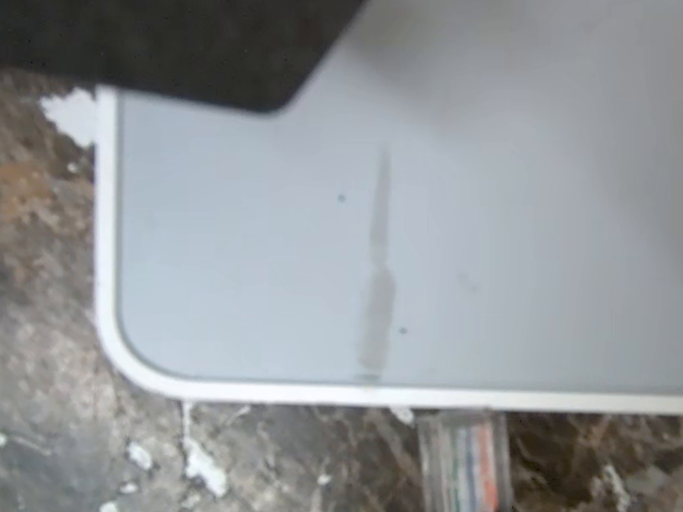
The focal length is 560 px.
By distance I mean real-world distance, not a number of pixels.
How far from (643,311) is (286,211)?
49mm

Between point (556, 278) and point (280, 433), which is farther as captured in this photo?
point (280, 433)

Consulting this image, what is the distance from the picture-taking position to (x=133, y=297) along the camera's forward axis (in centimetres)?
8.2

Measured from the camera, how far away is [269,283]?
0.08 metres

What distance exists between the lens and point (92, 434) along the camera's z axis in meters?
0.10

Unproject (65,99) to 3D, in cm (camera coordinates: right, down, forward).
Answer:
(-4.1, -2.2, 10.7)

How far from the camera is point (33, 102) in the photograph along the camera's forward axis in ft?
0.35

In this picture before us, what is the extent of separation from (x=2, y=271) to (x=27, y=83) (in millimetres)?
28

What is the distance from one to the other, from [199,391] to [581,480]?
0.203ft

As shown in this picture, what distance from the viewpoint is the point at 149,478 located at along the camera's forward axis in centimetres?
10.1

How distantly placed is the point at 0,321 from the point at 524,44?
92 mm

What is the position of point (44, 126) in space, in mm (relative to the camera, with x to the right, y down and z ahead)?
(-45, -18, 108)

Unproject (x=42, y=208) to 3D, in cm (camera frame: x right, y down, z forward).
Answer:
(-4.6, -0.6, 10.7)

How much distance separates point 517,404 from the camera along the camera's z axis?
2.83 inches

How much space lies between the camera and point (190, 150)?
82 millimetres

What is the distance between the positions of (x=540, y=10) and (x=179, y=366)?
64mm

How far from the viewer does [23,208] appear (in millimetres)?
107

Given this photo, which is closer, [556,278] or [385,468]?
[556,278]

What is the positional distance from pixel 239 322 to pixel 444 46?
43mm

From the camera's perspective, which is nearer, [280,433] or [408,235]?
[408,235]

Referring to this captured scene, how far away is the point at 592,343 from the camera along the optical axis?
0.230ft
